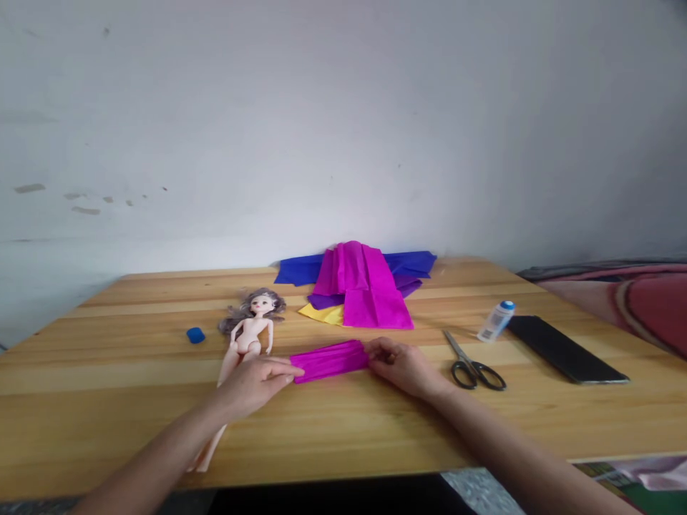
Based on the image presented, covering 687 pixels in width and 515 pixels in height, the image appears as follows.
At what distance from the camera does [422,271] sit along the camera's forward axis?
0.690 m

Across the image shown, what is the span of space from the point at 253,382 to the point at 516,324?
0.517 m

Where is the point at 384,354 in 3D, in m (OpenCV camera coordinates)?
(0.066, 0.213, 0.384)

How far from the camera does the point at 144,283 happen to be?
62.1 cm

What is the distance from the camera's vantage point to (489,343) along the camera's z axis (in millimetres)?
457

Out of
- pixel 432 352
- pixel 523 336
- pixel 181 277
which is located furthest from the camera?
pixel 181 277

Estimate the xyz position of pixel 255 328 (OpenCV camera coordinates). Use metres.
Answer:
(-0.174, 0.186, 0.425)

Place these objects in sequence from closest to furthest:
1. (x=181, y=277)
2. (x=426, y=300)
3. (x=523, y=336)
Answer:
1. (x=523, y=336)
2. (x=426, y=300)
3. (x=181, y=277)

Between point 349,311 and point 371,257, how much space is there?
0.247m

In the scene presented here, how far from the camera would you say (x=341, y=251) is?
27.66 inches

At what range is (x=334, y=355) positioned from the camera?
14.59 inches

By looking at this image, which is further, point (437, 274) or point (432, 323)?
point (437, 274)

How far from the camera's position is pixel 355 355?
15.05 inches

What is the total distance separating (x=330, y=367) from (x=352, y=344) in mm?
62

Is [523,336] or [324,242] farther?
[324,242]

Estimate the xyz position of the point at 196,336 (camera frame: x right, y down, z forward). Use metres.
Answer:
(-0.292, 0.208, 0.413)

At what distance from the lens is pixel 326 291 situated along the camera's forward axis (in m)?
0.583

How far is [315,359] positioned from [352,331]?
0.123 m

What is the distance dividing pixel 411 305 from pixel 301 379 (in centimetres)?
32.0

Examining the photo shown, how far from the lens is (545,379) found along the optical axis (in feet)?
1.276

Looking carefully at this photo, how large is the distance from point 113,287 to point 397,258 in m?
0.874

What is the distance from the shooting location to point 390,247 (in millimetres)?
768

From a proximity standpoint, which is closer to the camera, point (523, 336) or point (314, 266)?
point (523, 336)
